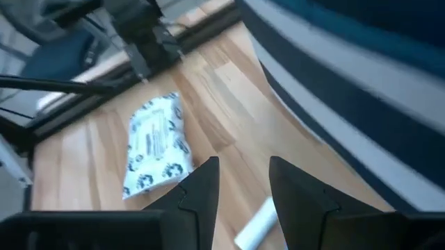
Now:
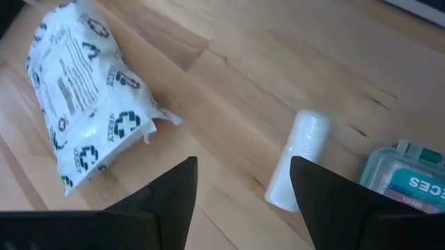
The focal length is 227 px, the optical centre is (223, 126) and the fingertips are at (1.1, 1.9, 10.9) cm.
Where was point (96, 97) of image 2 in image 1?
[165, 151]
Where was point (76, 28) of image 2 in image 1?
[168, 111]
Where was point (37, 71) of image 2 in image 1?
[136, 125]
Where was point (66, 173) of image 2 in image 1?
[129, 186]
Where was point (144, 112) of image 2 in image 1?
[186, 168]
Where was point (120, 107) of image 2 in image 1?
[175, 160]
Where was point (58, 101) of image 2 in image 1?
[141, 144]
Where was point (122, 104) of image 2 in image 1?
[176, 159]
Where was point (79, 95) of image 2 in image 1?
[156, 146]
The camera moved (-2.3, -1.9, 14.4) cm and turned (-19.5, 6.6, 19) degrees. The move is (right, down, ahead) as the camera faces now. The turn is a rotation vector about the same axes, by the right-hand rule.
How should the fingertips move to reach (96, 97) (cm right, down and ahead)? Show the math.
In image 1: (165, 151)
Lens distortion: small
With the camera's turn undone = (165, 151) rotated by (19.5, -6.6, -19) degrees = (135, 97)
Parallax in x = 135 - 96 = 39 px
Pixels from centre = 135 - 223 = -88 px
Depth = (focal length × move right - pixels from centre × move ahead) / parallax = (227 × (-2.3) - (-88) × 14.4) / 39 = (-522.1 - (-1267.2)) / 39 = 745.1 / 39 = 19.1 cm
Right of the camera = (x - centre x) × depth / focal length = (96 - 223) × 19.1 / 227 = -10.7 cm
Down from the camera = (y - centre y) × depth / focal length = (97 - 126) × 19.1 / 227 = -2.4 cm
Offset = (right, down, depth) - fingertips = (-10.7, -2.4, 19.1) - (1.1, 1.9, 10.9) = (-11.8, -4.3, 8.2) cm
Between the fingers? no
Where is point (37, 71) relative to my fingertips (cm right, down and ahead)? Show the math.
In image 1: (136, 125)
Lens distortion: small
With the camera's turn undone = (136, 125) rotated by (19.5, -6.6, -19) degrees = (92, 81)
Parallax in x = 92 - 37 = 55 px
Pixels from centre = 92 - 223 = -131 px
Depth = (focal length × move right - pixels from centre × move ahead) / parallax = (227 × (-2.3) - (-131) × 14.4) / 55 = (-522.1 - (-1886.4)) / 55 = 1364.3 / 55 = 24.8 cm
Right of the camera ≈ -20.5 cm
Down from the camera ≈ -6.1 cm
Offset = (right, down, depth) - fingertips = (-20.5, -6.1, 24.8) - (1.1, 1.9, 10.9) = (-21.6, -8.0, 13.9) cm
Between the fingers? no
